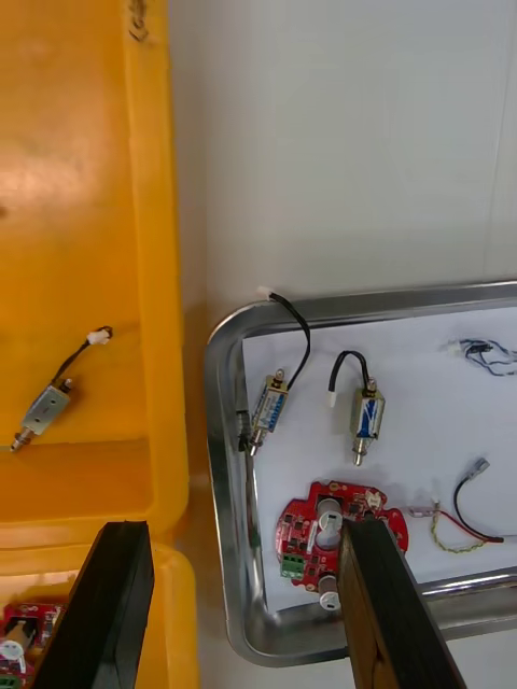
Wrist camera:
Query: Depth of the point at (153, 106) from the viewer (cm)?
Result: 15.8 cm from the camera.
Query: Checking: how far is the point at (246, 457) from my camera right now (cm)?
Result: Estimated at 27.1 cm.
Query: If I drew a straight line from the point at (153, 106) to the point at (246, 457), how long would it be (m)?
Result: It comes to 0.202 m.
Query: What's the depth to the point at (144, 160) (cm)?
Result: Roughly 16.3 cm.
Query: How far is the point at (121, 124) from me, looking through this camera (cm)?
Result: That's 21.7 cm.
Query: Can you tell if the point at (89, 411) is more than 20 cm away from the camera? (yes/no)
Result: Yes.
